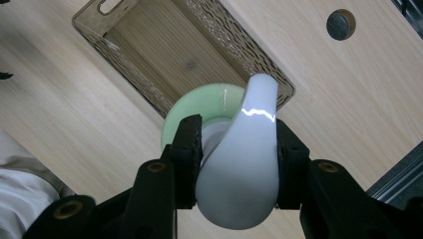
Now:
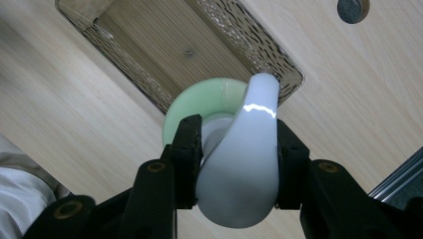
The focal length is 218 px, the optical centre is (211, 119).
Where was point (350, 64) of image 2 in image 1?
[339, 76]
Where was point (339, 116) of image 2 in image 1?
[330, 124]
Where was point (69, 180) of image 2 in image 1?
[75, 183]
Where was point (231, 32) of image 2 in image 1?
[230, 46]
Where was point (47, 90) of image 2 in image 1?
[58, 97]
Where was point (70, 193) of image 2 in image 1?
[74, 194]
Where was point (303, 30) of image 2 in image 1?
[296, 45]
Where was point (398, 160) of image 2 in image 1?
[385, 167]
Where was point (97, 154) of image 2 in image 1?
[102, 158]
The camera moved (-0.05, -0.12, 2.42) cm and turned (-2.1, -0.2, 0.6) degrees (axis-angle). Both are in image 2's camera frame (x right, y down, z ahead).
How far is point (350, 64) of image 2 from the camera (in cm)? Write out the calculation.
In image 1: (339, 76)
Lens distortion: small
Without the rotation = (339, 76) rotated by (2.1, 0.2, -0.6) degrees = (341, 66)
Parallax in x = 341 - 350 = -9 px, too small to triangulate
Depth by eye ≈ 33.1 cm
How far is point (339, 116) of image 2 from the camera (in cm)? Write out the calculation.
In image 1: (330, 124)
Lens distortion: small
Without the rotation = (330, 124) rotated by (2.1, 0.2, -0.6) degrees = (331, 115)
Parallax in x = 331 - 339 = -8 px, too small to triangulate
Depth by eye ≈ 34.1 cm
